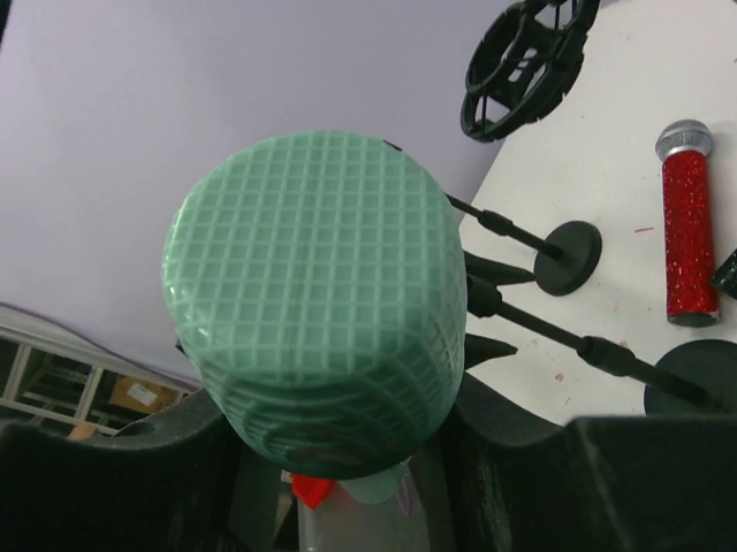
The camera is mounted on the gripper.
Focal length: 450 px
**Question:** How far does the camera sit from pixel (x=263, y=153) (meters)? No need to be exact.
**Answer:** 0.08 meters

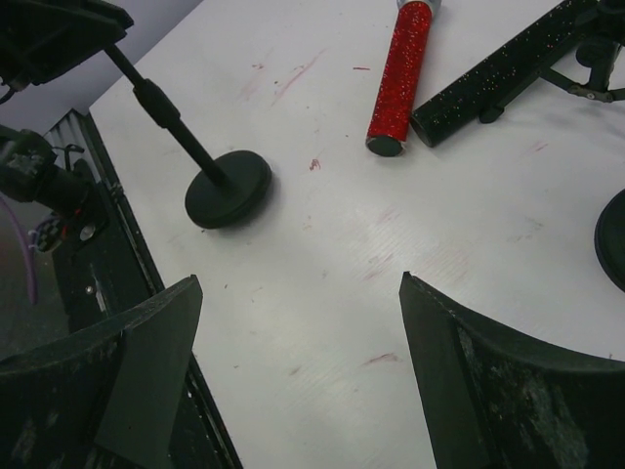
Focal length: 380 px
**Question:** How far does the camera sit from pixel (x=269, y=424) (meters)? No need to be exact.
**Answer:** 0.34 meters

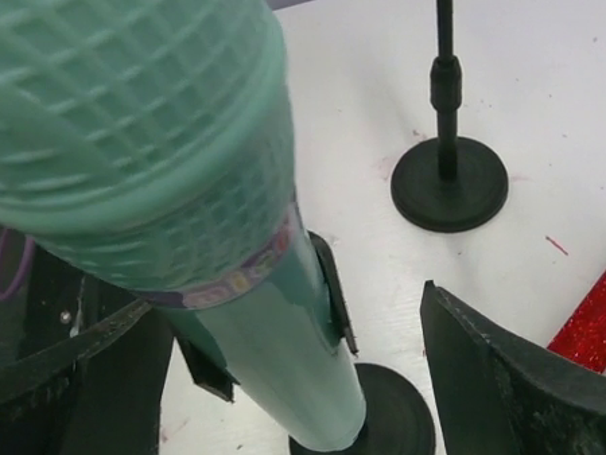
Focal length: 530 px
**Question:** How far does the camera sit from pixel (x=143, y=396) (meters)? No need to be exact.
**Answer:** 0.12 meters

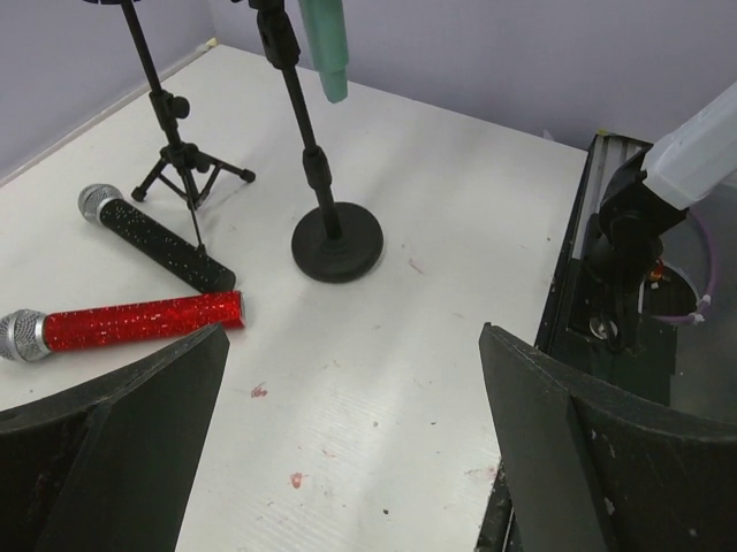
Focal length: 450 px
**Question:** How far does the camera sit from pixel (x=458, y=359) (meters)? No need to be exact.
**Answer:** 0.47 meters

